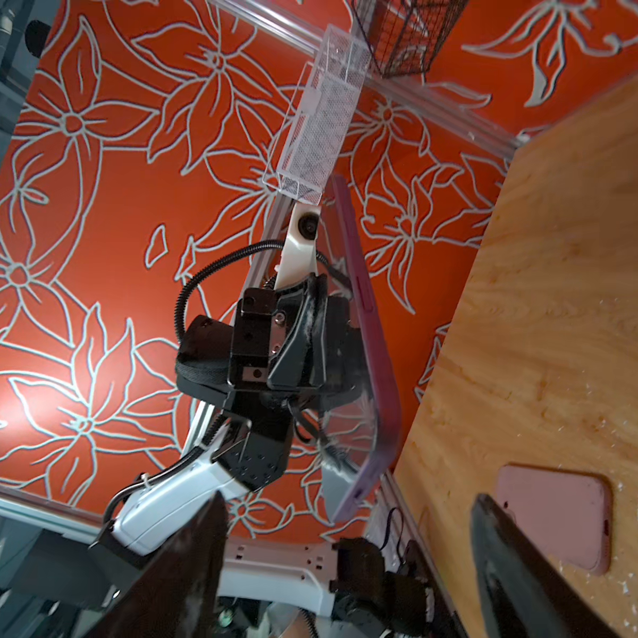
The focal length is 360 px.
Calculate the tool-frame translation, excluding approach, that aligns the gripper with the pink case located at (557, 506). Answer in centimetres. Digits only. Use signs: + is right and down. 21.2, 23.9
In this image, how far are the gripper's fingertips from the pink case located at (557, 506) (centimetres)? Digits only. 36.4
